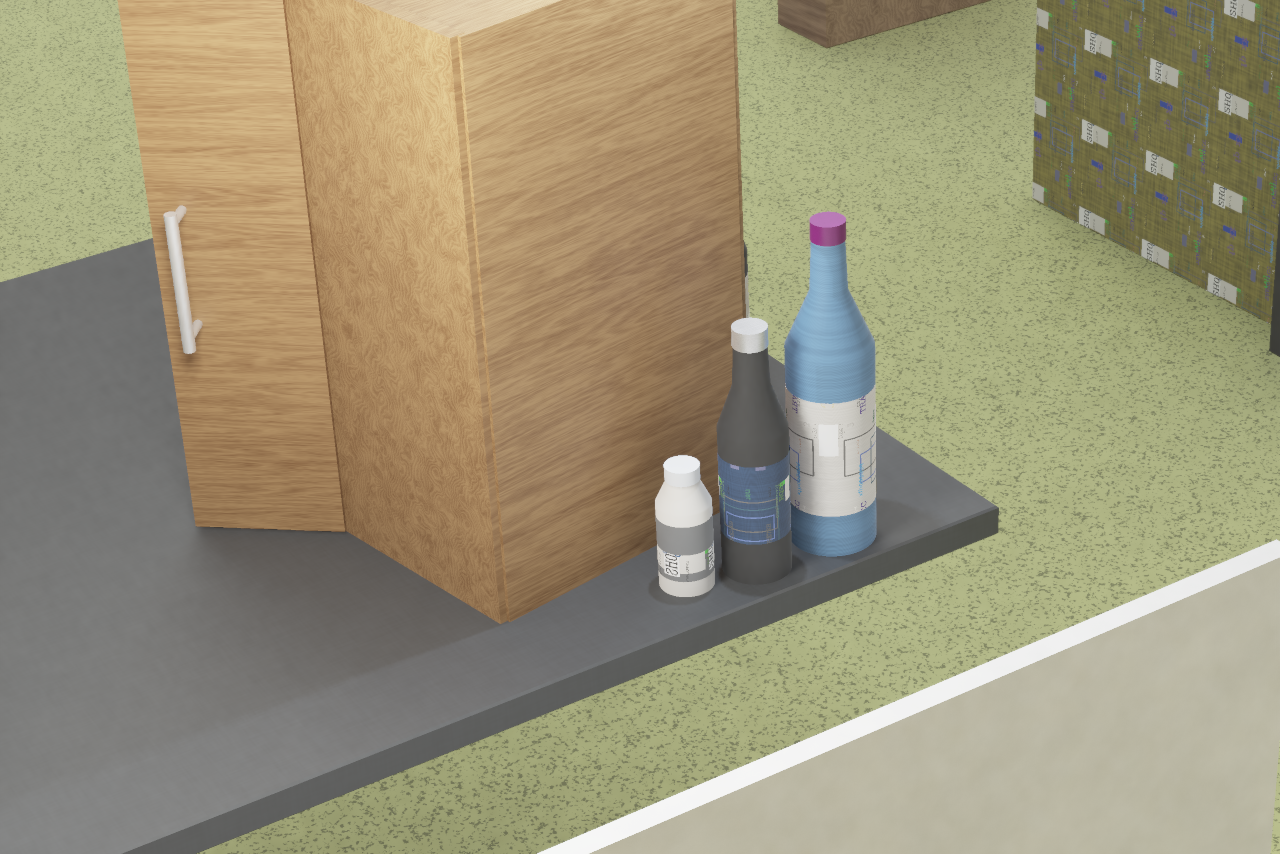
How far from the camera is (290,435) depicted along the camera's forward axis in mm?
2412

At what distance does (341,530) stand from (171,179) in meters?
0.355

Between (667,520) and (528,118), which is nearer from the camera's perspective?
(528,118)

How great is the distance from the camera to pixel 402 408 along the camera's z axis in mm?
2311

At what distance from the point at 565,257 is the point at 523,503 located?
0.693ft

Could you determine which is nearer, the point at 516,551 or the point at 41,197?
the point at 516,551

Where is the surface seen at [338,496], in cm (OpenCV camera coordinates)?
(-26.4, 6.1, 243.7)

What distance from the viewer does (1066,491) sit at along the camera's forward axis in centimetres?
375.2

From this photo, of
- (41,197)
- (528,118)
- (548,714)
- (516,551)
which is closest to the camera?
(528,118)

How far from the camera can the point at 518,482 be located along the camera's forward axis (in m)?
2.271

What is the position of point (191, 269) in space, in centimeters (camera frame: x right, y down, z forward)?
(-37.8, -13.3, 234.4)

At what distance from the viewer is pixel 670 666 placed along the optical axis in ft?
11.274

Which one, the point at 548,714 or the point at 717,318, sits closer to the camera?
the point at 717,318

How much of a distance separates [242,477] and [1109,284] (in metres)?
2.140

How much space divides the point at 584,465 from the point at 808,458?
0.625 feet

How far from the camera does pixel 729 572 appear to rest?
92.97 inches

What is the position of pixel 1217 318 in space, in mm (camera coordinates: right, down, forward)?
(864, -162, 4162)

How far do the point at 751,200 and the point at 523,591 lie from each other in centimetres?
235.5

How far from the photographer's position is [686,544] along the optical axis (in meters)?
2.316

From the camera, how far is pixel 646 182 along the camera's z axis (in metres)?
2.252

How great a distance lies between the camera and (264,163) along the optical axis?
2.284 m

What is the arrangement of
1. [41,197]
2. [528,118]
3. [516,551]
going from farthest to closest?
1. [41,197]
2. [516,551]
3. [528,118]

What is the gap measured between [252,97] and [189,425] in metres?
0.323
